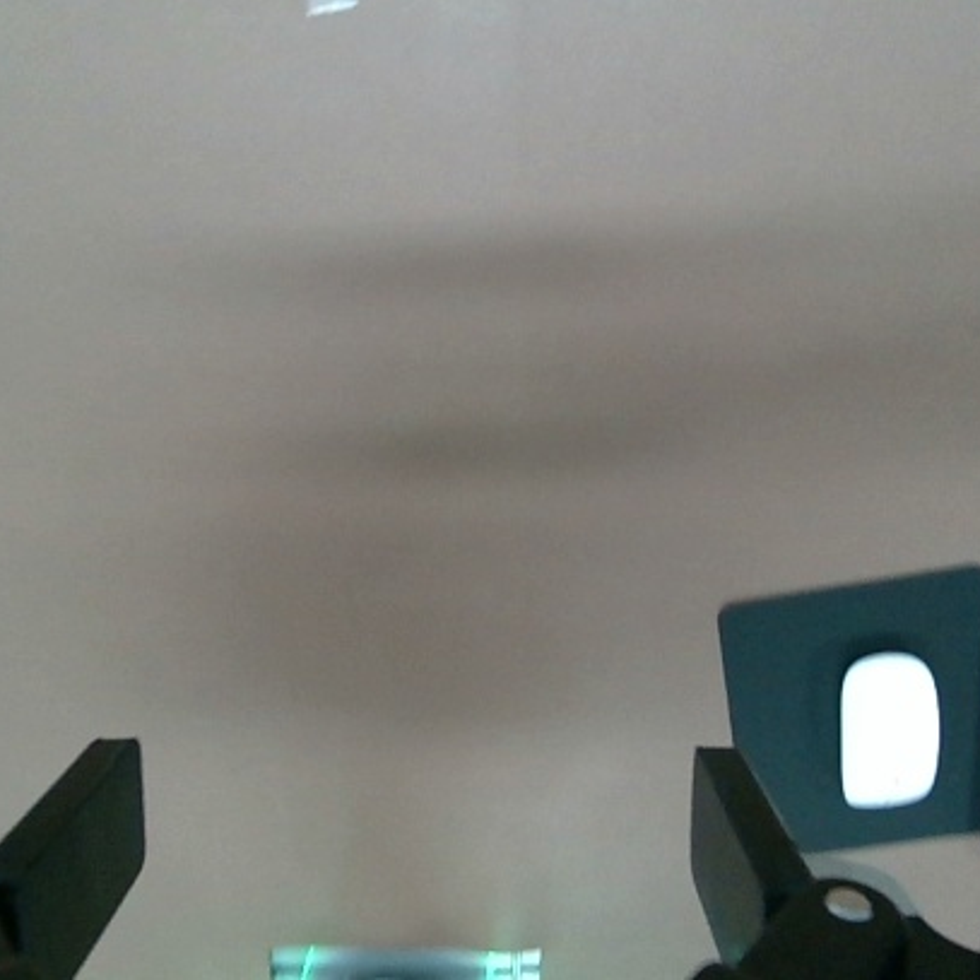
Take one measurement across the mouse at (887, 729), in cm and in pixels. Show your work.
Real size ≈ 6.1 cm
Edge pixels: (841, 729), (940, 729)
Size in pixels = 940 − 841 = 99 px
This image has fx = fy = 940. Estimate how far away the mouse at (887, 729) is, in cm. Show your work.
Distance from the camera = focal length × real size / size in pixels = 940 × 6.1 / 99 = 57.9 cm
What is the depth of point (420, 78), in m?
0.467
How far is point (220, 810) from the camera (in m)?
0.629
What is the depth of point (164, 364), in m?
0.522
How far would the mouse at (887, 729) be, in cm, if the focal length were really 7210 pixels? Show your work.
Distance from the camera = focal length × real size / size in pixels = 7210 × 6.1 / 99 = 444.3 cm
